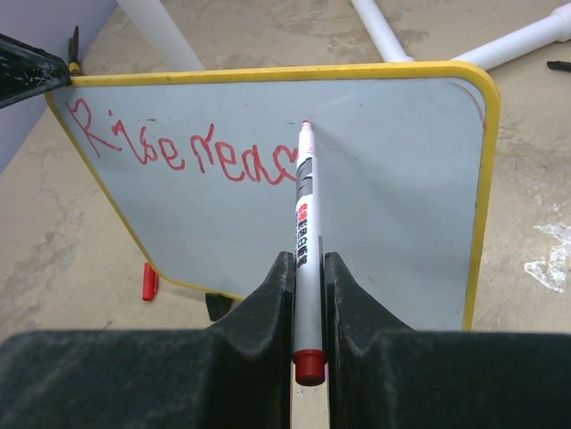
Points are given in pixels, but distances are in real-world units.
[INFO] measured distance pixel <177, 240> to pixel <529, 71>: 385 mm
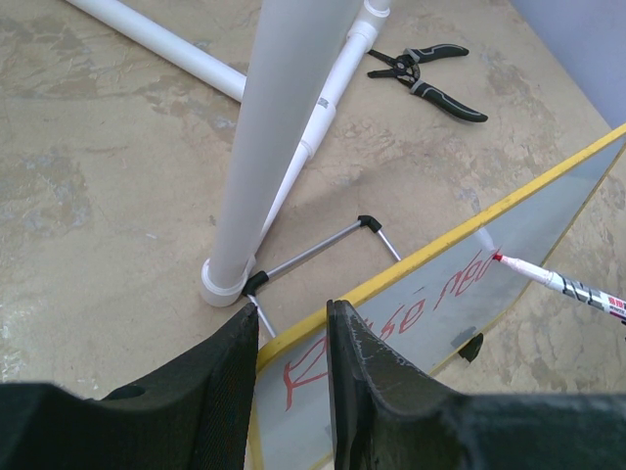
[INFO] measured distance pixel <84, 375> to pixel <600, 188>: 650 mm
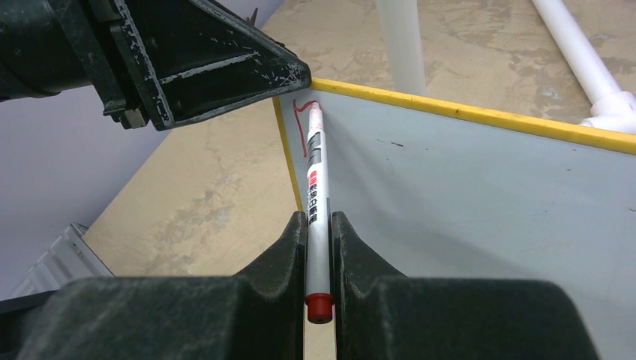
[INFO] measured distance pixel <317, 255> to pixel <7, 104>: 535 mm
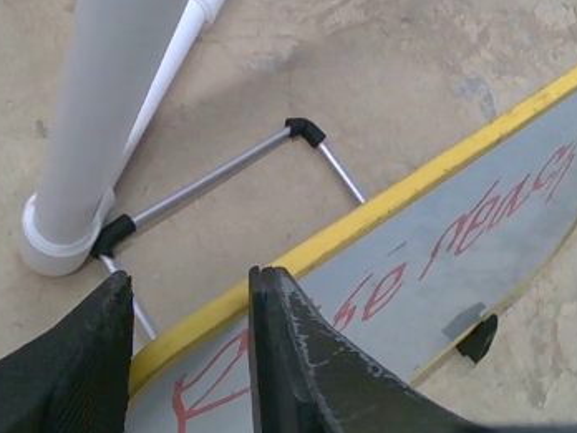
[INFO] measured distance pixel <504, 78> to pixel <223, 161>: 233 mm
